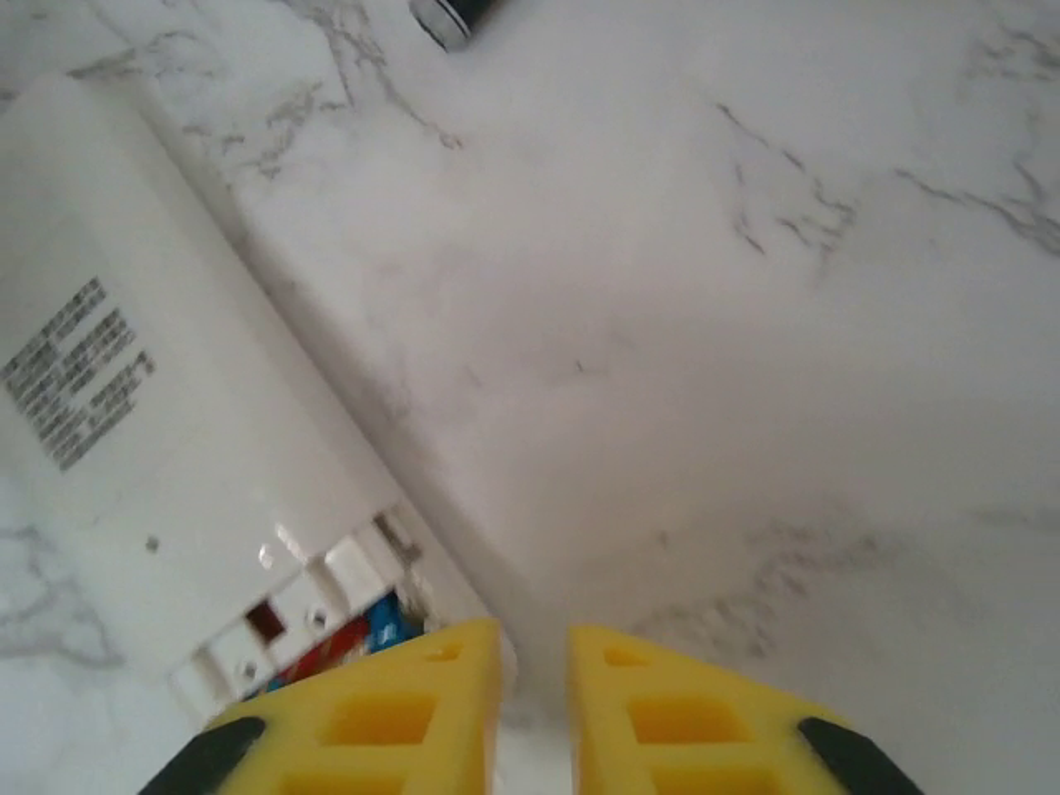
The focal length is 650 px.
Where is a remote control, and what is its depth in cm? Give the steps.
Position in the image: (149, 380)
Opposite edges: (31, 512), (289, 329)
Apparent size = sqrt((289 - 31)^2 + (512 - 329)^2) = 316 px
Real size: about 5.1 cm
Depth = focal length * real size / apparent size = 650 * 5.1 / 316 = 10.5 cm
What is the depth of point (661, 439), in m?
0.103
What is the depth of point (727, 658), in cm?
10.3
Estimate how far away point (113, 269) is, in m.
0.105
